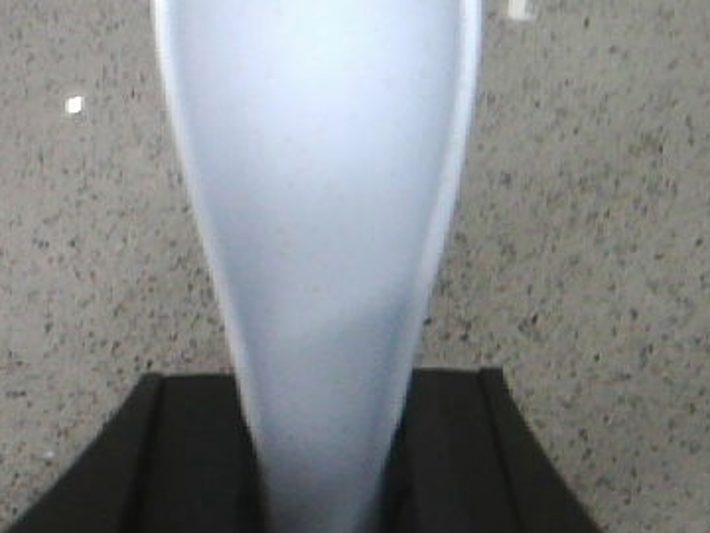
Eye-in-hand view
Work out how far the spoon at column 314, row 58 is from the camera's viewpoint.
11.0 centimeters
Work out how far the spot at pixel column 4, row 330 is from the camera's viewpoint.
32.2 centimeters
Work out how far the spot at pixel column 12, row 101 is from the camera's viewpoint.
34.9 centimeters
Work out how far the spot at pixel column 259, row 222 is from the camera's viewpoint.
11.5 centimeters
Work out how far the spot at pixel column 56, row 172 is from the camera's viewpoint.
34.0 centimeters
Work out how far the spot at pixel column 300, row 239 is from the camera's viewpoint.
11.4 centimeters
